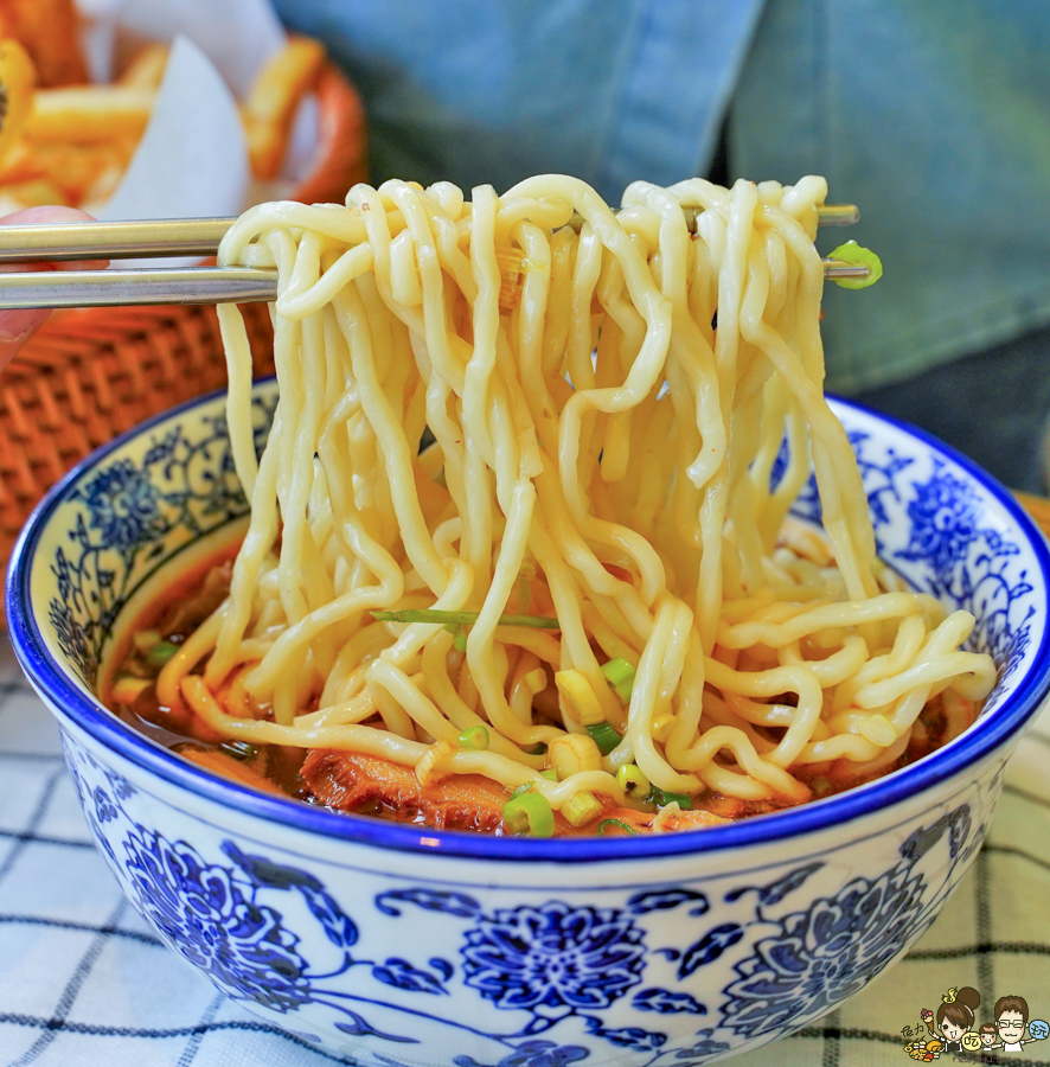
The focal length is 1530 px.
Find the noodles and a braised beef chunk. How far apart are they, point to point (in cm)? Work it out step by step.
Noodles: at (561, 502), depth ≈ 26.5 cm
Braised beef chunk: at (445, 798), depth ≈ 25.8 cm
Offset across the image ≈ 5.4 cm
Depth offset = 26.5 − 25.8 = 0.7 cm
Distance = √(offset across the image² + depth offset²) = √(5.4² + 0.7²) = 5.4 cm
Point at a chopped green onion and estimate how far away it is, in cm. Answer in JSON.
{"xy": [463, 618], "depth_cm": 26.3}
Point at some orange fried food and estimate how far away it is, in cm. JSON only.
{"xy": [279, 102], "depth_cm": 42.7}
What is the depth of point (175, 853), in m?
0.221
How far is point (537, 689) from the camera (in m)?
0.275
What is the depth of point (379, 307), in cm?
25.6
